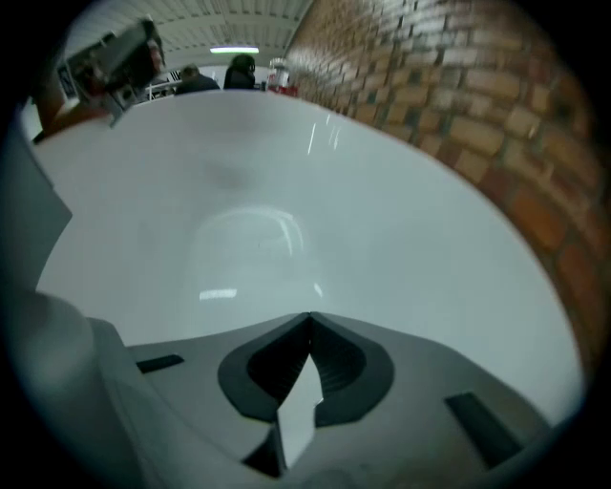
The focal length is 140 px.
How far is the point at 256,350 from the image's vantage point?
58 mm

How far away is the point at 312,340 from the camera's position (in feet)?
0.32

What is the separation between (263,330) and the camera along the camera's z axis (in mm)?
76

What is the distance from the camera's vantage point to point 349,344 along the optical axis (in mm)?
65

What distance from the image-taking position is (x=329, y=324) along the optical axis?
85 mm

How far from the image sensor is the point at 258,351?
57 millimetres
